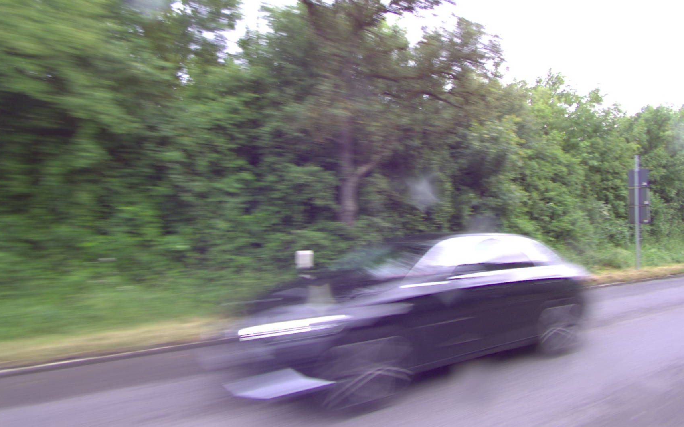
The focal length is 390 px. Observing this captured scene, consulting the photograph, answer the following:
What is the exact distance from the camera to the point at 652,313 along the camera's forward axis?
702 centimetres

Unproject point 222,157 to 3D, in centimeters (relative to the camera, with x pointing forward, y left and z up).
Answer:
(1019, 312, 142)

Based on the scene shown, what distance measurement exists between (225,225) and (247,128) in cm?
259

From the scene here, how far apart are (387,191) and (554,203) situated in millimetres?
8530

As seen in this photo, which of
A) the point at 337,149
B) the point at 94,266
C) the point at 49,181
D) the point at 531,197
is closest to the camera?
the point at 94,266

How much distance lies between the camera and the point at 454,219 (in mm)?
14057

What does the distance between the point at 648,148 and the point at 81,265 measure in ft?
93.7

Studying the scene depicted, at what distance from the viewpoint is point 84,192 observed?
7.80 metres

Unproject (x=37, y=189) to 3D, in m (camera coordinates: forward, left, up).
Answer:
(7.52, 5.97, 0.46)

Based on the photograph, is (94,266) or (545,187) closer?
(94,266)

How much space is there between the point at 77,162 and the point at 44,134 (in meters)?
2.32

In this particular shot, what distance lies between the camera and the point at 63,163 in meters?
7.37

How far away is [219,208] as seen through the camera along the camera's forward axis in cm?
960

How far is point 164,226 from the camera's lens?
9132 mm

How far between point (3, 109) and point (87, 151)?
212 centimetres

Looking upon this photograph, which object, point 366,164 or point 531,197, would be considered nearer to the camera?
point 366,164

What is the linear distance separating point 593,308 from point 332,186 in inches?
269

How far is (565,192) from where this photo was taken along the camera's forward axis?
714 inches

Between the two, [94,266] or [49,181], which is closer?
[94,266]

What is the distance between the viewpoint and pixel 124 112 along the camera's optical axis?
898 centimetres

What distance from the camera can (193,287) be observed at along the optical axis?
811cm

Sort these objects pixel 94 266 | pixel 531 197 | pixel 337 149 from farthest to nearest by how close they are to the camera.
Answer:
pixel 531 197 → pixel 337 149 → pixel 94 266

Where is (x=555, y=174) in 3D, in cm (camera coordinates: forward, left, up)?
(1816, -961, 170)
